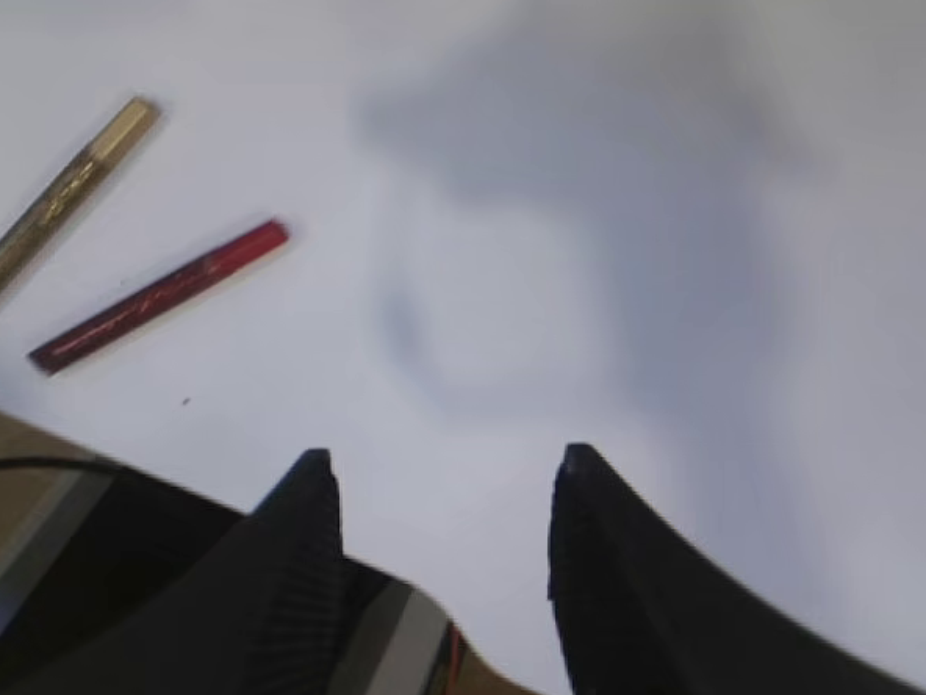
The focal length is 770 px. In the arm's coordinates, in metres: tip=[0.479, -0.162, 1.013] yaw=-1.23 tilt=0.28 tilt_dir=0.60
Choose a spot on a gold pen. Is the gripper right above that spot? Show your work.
Gold pen: at (96, 160)
Where the gripper would land: (468, 289)
Gap right in the picture ≈ -0.163 m
Gap up in the picture ≈ 0.056 m
Picture right, in the arm's axes = (cos(yaw), sin(yaw)) = (cos(-1.23), sin(-1.23)) = (0.334, -0.942)
Picture up, in the arm's axes = (-sin(yaw), cos(yaw)) = (0.942, 0.334)
Move = gap right × picture right + gap up × picture up = -0.163 × (0.334, -0.942) + 0.056 × (0.942, 0.334) = (-0.002, 0.172) m
New position = tip + move = (0.479, -0.162) + (-0.002, 0.172) = (0.477, 0.010) m
Length of the move = √((-0.002)² + 0.172²) = 0.172 m
Lined up (within 0.02 m)? 0.172 ≥ 0.02, so no
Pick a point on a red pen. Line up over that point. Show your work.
Red pen: at (190, 280)
Where the gripper would land: (468, 289)
Gap right in the picture ≈ -0.123 m
Gap up in the picture ≈ 0.003 m
Picture right, in the arm's axes = (cos(yaw), sin(yaw)) = (cos(-1.23), sin(-1.23)) = (0.334, -0.942)
Picture up, in the arm's axes = (-sin(yaw), cos(yaw)) = (0.942, 0.334)
Move = gap right × picture right + gap up × picture up = -0.123 × (0.334, -0.942) + 0.003 × (0.942, 0.334) = (-0.038, 0.117) m
New position = tip + move = (0.479, -0.162) + (-0.038, 0.117) = (0.441, -0.045) m
Length of the move = √((-0.038)² + 0.117²) = 0.123 m
Lined up before moving (within 0.02 m)? 0.123 ≥ 0.02, so no
